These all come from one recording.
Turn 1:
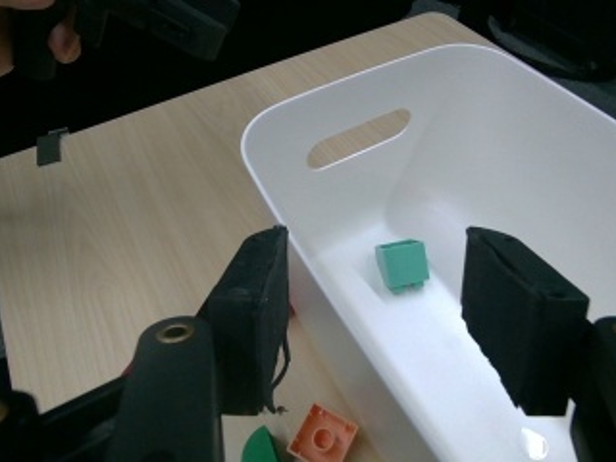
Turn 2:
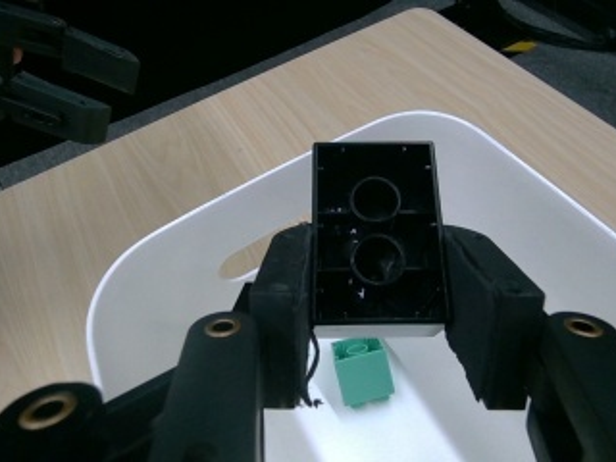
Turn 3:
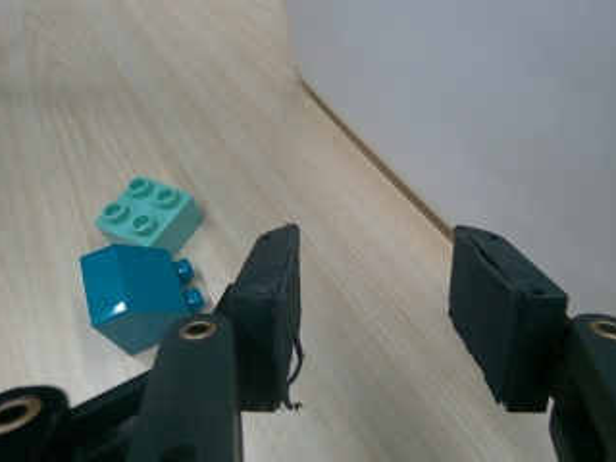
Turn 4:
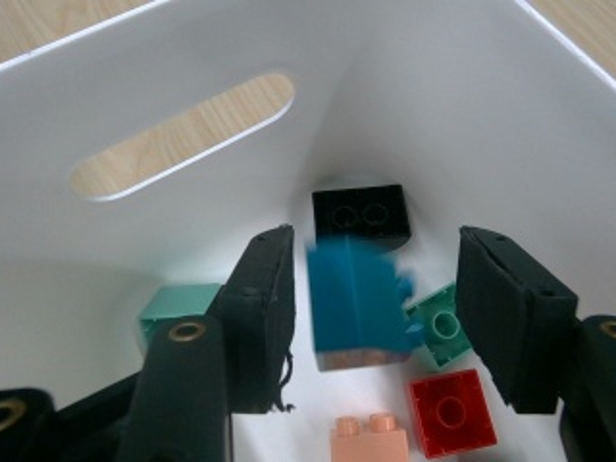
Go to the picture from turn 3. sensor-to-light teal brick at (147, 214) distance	7.3 inches.
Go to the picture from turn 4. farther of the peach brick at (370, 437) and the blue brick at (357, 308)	The peach brick.
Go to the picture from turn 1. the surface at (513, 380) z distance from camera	3.0 inches.
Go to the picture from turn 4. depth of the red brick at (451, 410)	7.1 inches.
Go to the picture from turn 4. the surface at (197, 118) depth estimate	10.8 inches.
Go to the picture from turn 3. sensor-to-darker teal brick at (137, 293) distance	6.2 inches.
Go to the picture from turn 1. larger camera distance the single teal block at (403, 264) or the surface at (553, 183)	The single teal block at (403, 264).
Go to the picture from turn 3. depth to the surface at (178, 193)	7.7 inches.
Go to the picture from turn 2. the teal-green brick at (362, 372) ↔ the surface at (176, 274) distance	4.8 inches.
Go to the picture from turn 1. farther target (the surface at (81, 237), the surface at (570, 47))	The surface at (570, 47).
